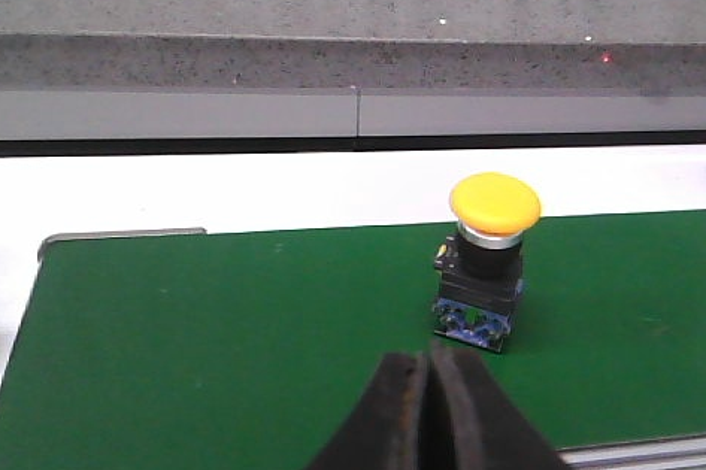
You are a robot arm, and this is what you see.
Would you say the yellow button near (493, 203) is left or right of the gripper?
Answer:
right
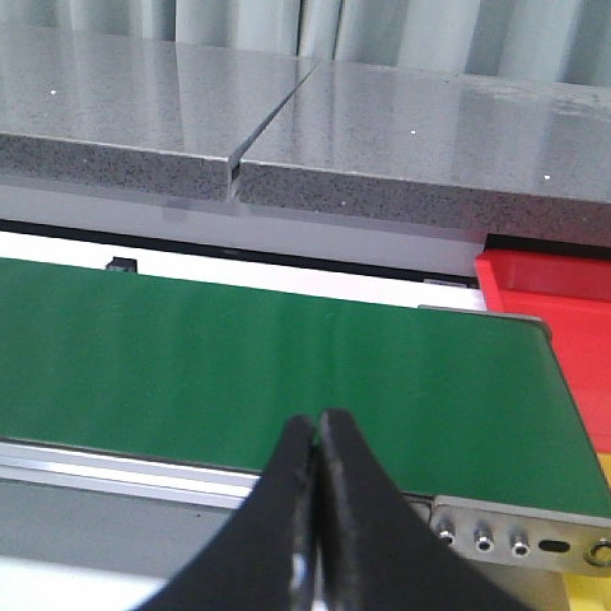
Would you say the green conveyor belt is left or right of the gripper?
Answer:
left
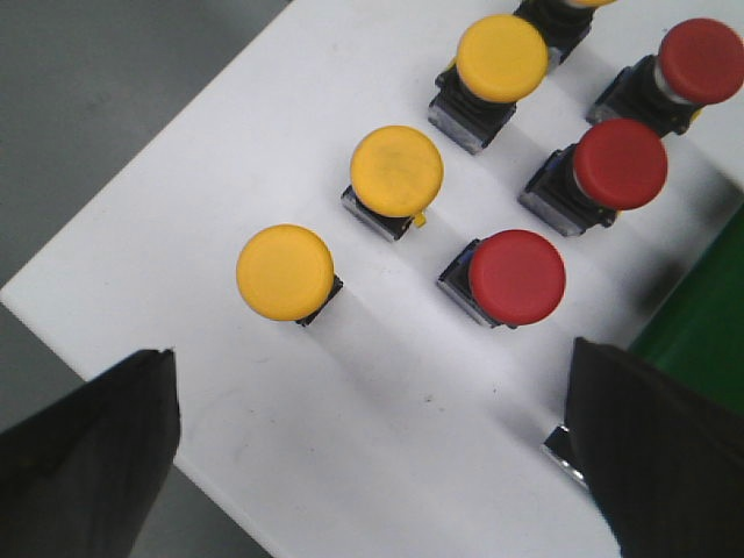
Would you say the red button near (619, 156) is left or right of the gripper?
Answer:
right
